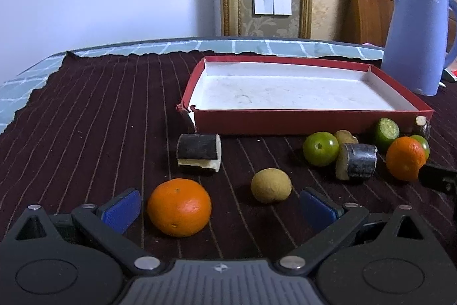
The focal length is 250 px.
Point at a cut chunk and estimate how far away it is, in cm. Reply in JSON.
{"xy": [199, 153], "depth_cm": 20.5}
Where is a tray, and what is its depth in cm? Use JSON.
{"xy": [312, 122], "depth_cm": 24.7}
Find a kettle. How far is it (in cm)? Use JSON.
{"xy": [420, 38], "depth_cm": 34.0}
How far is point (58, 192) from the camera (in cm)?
18.8
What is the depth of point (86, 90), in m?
0.390
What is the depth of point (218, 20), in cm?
92.5
